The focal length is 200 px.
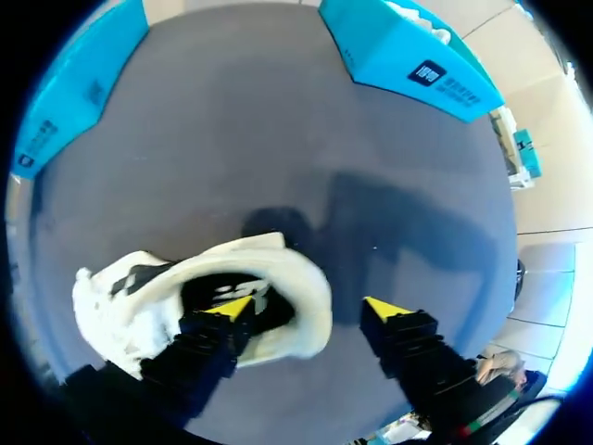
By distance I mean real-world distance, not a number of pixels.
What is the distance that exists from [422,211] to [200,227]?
27.8 cm

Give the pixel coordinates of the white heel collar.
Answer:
(310, 286)

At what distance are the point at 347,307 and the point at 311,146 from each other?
0.611ft

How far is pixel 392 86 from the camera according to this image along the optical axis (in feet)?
0.774

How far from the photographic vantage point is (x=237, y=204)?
183mm

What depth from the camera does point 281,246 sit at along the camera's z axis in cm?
18.5

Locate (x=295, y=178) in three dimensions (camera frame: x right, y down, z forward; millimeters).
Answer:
(-15, -52, 200)

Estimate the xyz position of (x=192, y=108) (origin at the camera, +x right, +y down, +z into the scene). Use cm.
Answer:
(-14.0, -14.4, 17.0)

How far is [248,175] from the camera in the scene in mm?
187

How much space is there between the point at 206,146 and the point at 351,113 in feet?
0.607

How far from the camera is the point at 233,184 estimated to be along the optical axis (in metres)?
0.183

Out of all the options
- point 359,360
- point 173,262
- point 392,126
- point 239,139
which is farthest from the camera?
point 392,126

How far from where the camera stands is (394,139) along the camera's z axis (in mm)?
240

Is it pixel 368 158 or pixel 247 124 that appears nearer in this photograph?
pixel 247 124

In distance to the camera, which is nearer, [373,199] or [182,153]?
[182,153]

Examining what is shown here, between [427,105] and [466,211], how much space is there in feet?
0.725

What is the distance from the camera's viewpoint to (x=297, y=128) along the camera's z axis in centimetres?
20.3

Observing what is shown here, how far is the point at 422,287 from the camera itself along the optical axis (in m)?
0.240
